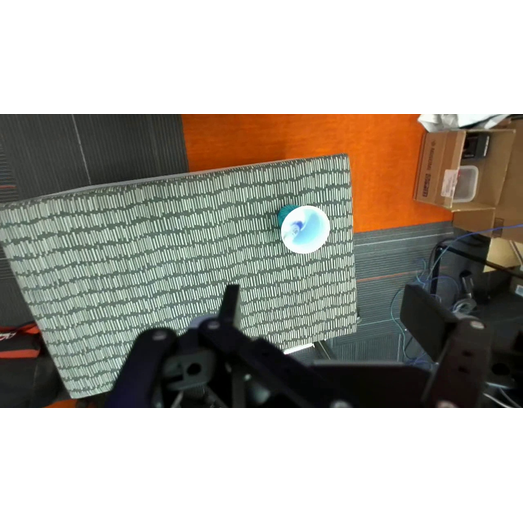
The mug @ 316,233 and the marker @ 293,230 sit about 50 mm from each other.
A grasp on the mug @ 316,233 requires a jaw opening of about 96 mm.
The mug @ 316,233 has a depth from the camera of 603 mm.
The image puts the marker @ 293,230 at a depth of 623 mm.
